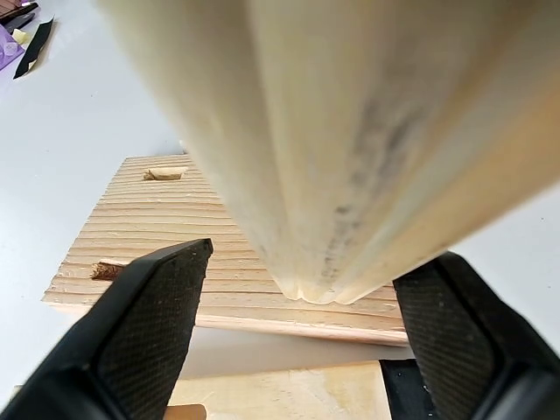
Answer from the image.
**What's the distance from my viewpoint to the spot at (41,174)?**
30.1 cm

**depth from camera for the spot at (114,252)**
17.7 cm

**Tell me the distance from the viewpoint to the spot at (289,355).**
15.6 cm

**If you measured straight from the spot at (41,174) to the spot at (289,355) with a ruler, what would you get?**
34.5 cm

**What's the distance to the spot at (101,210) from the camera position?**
20.3 cm

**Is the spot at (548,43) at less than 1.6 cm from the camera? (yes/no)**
no

